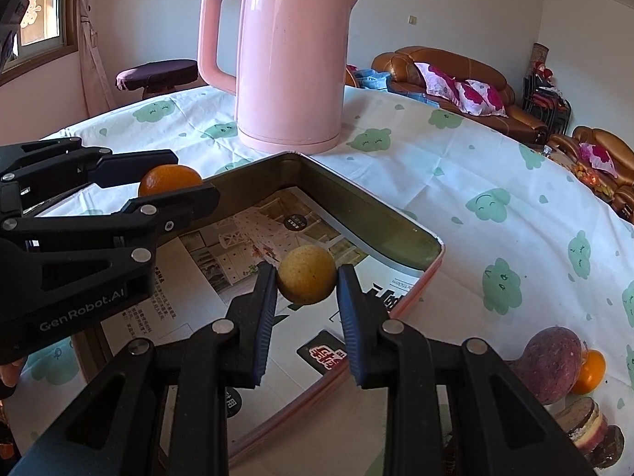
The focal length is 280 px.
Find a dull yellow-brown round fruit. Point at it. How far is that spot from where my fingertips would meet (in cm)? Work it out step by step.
Where the fingertips would meet: at (306, 277), depth ≈ 12.9 cm
Dull yellow-brown round fruit: at (307, 272), depth ≈ 11.0 cm
Ahead = object depth - fingertip depth = 11.0 - 12.9 = -1.9 cm
Right of the fingertips ≈ 0.0 cm
Down from the fingertips ≈ -0.8 cm
Straight-line distance = √(ahead² + right² + down²) = √((-1.9)² + 0.0² + (-0.8)²) = 2.1 cm
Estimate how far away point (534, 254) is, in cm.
21.3
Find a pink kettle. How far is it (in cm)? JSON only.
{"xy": [297, 4], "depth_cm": 24.0}
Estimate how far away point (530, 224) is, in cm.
24.6
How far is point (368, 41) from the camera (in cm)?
229.9
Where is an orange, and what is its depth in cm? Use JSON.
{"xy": [164, 178], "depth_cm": 13.7}
